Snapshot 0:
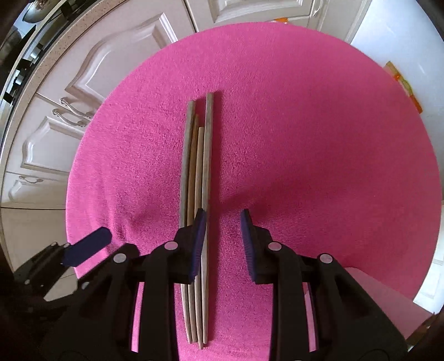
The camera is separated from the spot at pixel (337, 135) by 5.0 inches.
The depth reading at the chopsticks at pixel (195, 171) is 5.5 inches.
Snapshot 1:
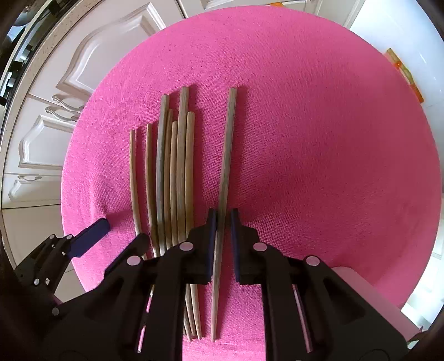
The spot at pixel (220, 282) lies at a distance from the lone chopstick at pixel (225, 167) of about 3.9 inches.
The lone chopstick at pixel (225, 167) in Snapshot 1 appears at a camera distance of 5.0 inches.
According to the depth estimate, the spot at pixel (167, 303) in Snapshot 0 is 1.8 inches from the camera.
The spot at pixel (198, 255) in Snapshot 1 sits 3.1 inches from the camera.
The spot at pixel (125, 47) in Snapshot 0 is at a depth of 10.5 inches.
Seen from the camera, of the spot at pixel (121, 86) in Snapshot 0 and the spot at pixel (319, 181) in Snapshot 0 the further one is the spot at pixel (121, 86) in Snapshot 0.
